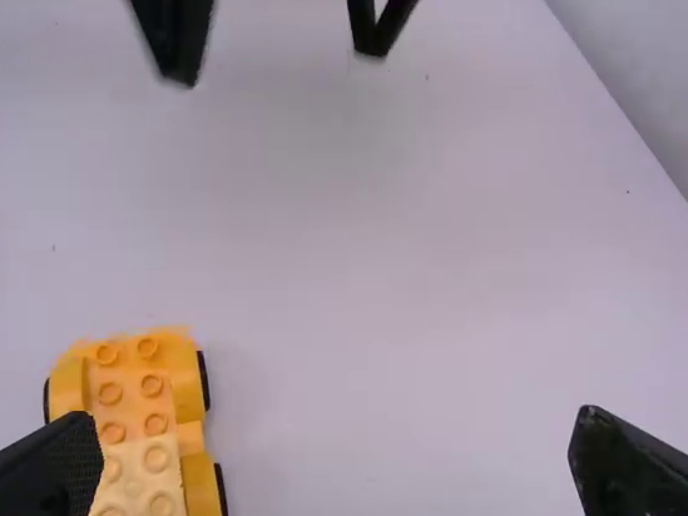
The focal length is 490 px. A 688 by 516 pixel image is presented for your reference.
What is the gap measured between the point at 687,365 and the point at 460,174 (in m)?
0.18

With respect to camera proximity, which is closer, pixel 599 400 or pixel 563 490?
pixel 563 490

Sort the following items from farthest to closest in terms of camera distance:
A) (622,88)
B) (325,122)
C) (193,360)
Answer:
(622,88) → (325,122) → (193,360)

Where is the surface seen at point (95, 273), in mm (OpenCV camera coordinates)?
(-123, 8, 238)

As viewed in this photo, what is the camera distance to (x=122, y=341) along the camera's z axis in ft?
0.67

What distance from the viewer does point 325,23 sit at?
390 mm

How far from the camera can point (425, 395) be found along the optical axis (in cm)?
25.0

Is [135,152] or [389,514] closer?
[389,514]

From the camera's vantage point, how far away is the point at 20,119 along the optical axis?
0.27 metres

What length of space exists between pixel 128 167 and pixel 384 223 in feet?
0.50

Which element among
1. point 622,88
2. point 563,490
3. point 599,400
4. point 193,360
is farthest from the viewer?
point 622,88

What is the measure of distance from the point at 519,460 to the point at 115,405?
0.622ft

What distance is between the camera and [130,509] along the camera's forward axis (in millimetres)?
159

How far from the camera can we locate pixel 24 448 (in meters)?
0.07

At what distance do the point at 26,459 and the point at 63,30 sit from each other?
1.096 ft

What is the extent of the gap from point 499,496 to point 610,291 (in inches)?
6.27

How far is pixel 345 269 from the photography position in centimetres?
27.6

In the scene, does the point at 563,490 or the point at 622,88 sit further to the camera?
the point at 622,88

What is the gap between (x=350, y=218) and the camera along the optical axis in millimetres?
295

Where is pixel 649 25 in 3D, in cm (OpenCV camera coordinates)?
(26.7, -20.3, 43.2)

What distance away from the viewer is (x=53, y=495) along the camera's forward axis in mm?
80

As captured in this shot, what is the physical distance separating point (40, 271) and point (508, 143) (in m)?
0.32

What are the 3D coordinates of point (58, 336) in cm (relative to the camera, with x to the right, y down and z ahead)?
(-13.0, 3.6, 21.9)
